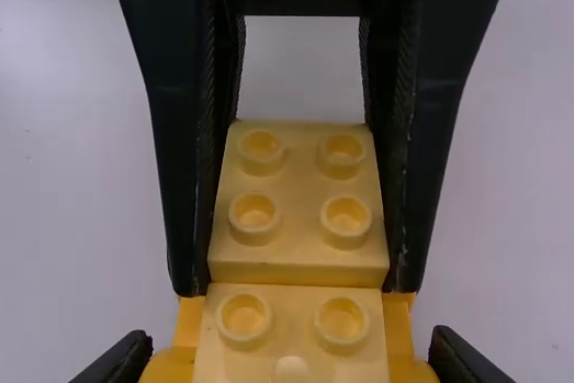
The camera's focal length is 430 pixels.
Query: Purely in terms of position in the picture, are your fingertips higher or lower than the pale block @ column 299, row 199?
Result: lower
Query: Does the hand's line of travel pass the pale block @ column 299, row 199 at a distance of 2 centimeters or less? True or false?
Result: false
